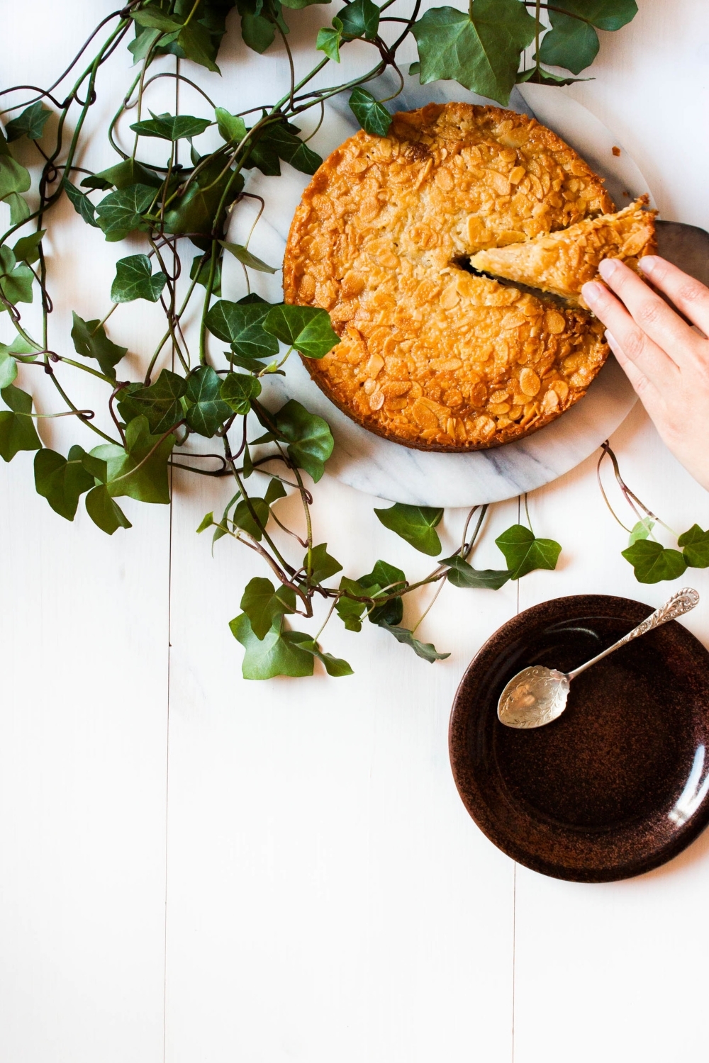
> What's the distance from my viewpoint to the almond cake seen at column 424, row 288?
69.3 cm
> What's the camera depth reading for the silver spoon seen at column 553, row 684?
74.3 cm
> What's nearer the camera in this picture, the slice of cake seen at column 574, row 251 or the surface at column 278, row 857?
the slice of cake seen at column 574, row 251
